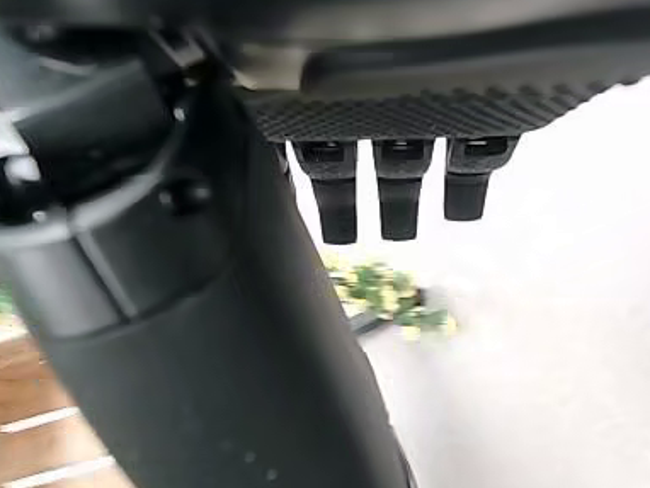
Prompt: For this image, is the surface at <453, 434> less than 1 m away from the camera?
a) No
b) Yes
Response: b)

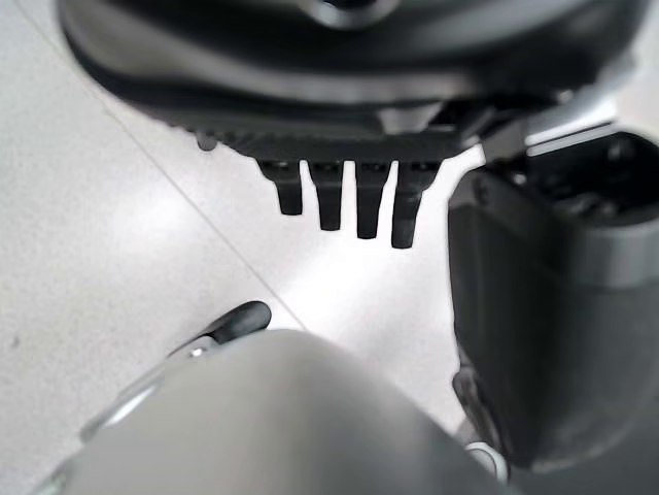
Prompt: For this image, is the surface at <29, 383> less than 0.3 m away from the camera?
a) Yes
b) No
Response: b)

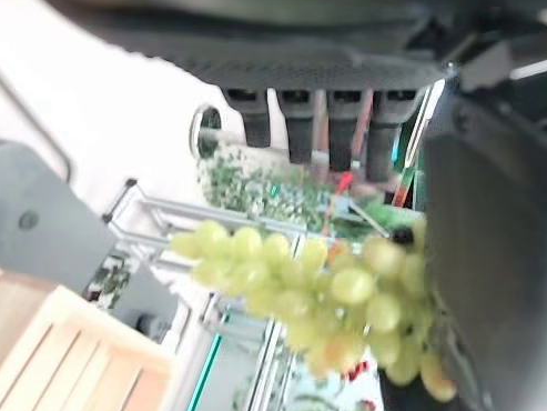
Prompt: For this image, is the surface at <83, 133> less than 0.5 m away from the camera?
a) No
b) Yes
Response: a)

